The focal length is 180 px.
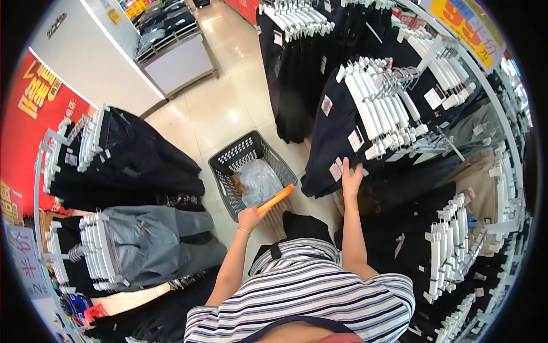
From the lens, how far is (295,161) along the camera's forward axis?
159.8 cm

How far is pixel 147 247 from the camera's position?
1.809 ft

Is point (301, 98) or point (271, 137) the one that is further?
point (271, 137)

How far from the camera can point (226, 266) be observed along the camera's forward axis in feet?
1.467

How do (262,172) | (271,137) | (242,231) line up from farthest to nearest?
1. (271,137)
2. (262,172)
3. (242,231)

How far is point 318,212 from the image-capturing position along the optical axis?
142.1 centimetres

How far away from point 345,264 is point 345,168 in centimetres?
27.5

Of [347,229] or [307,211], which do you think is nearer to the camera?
[347,229]

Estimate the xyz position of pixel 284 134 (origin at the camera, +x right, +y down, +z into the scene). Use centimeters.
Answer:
(12.6, -32.9, 154.8)

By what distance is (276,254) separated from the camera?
474 millimetres

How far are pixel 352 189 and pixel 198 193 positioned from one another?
52.41 inches

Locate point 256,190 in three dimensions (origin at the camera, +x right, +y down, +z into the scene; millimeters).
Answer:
(-104, 151, 1384)

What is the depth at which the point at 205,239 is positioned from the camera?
1.369 m

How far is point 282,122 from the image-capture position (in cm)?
133.2

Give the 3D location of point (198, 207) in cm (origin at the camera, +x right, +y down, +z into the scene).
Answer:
(-60.8, 30.7, 139.4)

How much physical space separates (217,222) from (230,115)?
1.330 meters

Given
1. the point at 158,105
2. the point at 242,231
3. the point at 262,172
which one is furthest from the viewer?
the point at 158,105

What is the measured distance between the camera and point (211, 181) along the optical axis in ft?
5.182

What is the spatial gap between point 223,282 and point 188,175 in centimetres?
114.0

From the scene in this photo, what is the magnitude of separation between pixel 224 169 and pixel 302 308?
1166 millimetres

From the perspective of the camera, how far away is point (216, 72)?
1897 millimetres

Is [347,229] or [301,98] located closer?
[347,229]

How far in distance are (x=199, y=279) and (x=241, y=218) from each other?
0.819 m
